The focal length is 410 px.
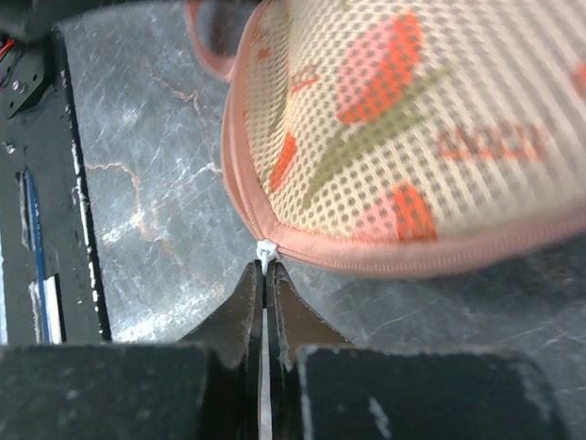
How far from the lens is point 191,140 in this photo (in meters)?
0.233

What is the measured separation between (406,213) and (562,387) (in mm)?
80

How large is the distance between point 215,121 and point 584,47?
17.0cm

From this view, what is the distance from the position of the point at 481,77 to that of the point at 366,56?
3.3cm

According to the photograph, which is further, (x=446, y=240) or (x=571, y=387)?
(x=571, y=387)

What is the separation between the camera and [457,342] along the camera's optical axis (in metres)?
0.147

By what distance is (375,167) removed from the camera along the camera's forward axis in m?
0.113

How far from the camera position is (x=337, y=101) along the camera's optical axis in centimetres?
12.2

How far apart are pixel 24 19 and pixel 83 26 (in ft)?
0.725

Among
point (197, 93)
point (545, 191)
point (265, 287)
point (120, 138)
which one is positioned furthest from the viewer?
point (120, 138)

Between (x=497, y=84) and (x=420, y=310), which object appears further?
(x=420, y=310)

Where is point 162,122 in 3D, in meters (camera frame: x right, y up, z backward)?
(-0.081, 0.060, -0.248)

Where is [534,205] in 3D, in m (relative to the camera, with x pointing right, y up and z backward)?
(0.055, 0.003, -0.096)

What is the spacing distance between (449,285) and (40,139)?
328 mm

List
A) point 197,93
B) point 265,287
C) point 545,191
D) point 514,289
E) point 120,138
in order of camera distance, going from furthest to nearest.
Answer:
1. point 120,138
2. point 197,93
3. point 514,289
4. point 265,287
5. point 545,191

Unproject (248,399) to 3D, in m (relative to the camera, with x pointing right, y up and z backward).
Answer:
(-0.006, -0.023, -0.053)

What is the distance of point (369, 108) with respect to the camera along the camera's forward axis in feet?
0.382

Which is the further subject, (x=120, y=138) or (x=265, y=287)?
(x=120, y=138)

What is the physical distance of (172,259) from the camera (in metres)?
0.228

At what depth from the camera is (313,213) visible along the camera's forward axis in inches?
4.76

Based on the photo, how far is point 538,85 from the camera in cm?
9.8

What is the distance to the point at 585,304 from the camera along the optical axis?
130 mm

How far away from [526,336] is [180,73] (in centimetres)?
22.2
